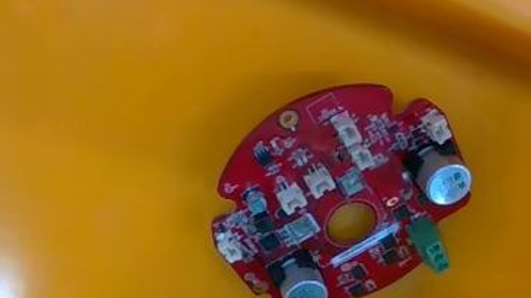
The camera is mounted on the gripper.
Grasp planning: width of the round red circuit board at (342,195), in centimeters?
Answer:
8.9 centimeters.
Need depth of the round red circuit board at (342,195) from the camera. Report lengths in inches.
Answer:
8.0 inches.
